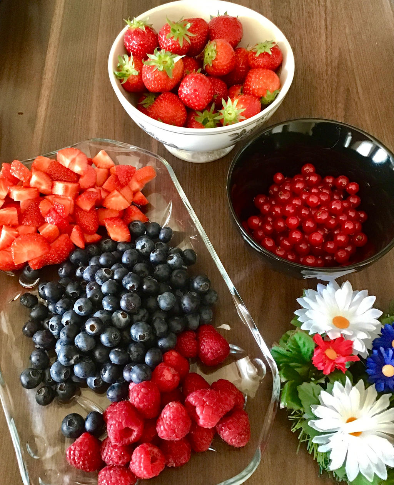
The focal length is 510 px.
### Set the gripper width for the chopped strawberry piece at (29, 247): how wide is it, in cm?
about 2.0 centimetres

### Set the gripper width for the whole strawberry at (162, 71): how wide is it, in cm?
about 3.0 centimetres

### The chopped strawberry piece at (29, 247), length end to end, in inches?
about 1.2 inches

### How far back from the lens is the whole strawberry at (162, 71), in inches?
about 15.9 inches

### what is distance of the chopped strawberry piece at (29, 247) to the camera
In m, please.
about 0.407 metres

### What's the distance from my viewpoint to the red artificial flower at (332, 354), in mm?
about 356 millimetres

